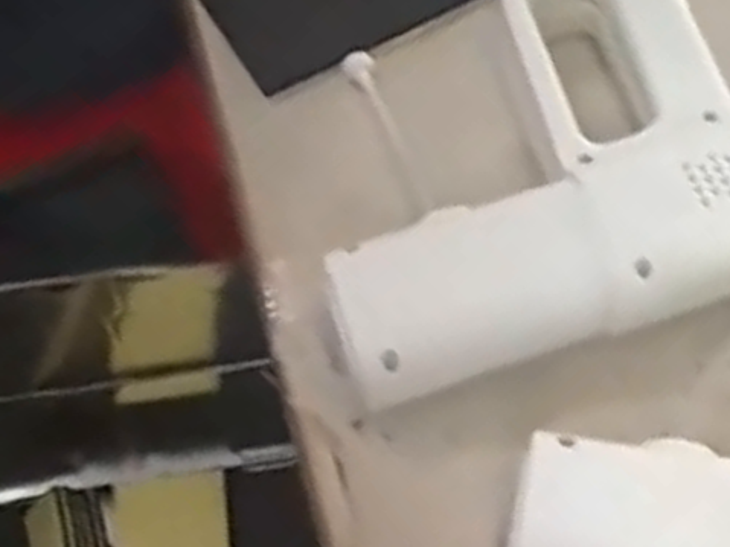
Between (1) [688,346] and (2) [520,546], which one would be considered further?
(1) [688,346]

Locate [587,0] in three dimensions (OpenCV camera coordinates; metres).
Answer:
(0.108, -0.133, 0.561)

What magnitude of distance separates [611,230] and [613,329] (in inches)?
1.68

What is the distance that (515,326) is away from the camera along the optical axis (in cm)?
46.7

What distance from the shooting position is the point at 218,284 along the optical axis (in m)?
0.978

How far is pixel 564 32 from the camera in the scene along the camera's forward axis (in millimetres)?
577

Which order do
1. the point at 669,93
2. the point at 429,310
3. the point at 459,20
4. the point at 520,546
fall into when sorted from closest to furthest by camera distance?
the point at 520,546
the point at 429,310
the point at 669,93
the point at 459,20

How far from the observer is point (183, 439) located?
1258 millimetres

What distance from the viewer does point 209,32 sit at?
55.5 centimetres

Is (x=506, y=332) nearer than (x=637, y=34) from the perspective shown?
Yes

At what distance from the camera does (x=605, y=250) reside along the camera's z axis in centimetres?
45.8

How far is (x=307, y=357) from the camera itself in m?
0.503

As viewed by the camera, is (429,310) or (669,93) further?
(669,93)

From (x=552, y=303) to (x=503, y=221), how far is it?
38 mm

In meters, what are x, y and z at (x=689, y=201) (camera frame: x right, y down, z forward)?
(0.130, -0.029, 0.462)

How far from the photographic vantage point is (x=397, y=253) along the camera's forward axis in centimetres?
46.8

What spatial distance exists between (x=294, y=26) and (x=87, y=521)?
2.207ft

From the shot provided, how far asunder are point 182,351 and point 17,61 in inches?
13.07

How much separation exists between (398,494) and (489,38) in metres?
0.225

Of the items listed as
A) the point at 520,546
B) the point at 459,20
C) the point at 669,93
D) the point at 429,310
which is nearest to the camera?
the point at 520,546

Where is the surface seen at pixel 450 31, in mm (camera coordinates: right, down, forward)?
(43, -122, 588)

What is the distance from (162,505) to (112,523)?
51 millimetres

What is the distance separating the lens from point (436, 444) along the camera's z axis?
19.11 inches
